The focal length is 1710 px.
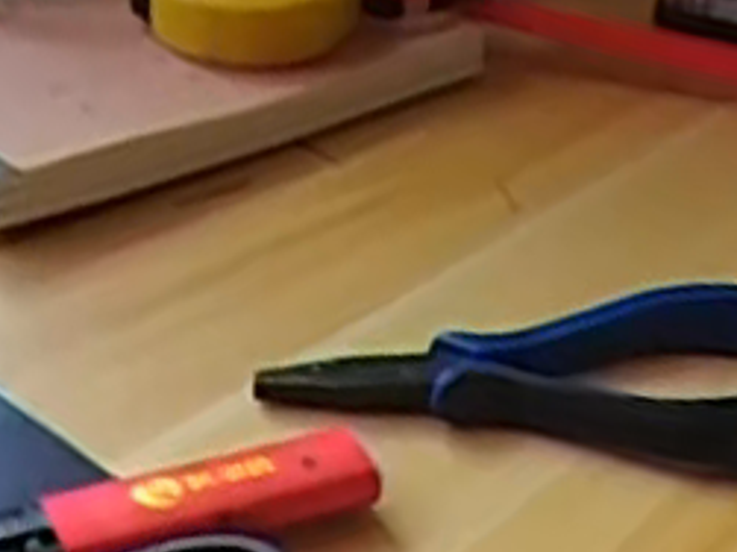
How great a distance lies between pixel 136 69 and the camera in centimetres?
48.9

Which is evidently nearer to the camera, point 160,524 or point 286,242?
point 160,524

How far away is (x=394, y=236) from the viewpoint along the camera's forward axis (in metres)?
0.46

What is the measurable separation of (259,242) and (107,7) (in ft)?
0.34

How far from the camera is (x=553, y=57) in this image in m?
0.53

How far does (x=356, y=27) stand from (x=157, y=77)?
0.06 meters

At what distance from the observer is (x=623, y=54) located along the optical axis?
52.1 cm

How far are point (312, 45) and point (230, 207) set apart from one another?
0.06 m

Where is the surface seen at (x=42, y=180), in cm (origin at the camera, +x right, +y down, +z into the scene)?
(-8.0, -2.3, 42.6)

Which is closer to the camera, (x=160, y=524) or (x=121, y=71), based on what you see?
(x=160, y=524)

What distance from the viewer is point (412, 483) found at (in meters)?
0.35

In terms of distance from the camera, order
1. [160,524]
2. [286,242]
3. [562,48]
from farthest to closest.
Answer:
[562,48] → [286,242] → [160,524]

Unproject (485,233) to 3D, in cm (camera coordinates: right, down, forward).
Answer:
(3.2, -1.1, 45.9)

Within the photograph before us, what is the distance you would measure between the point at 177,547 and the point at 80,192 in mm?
139

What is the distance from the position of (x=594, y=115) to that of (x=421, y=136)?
68mm

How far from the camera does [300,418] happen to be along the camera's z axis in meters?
0.38

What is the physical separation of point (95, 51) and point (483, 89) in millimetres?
116

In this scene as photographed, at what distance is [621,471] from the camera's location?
1.190ft

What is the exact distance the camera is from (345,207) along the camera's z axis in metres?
0.46

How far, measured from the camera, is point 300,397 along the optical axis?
376 mm

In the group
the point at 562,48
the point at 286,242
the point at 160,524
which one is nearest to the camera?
the point at 160,524

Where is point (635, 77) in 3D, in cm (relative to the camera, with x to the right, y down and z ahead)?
(8.2, -6.1, 52.7)
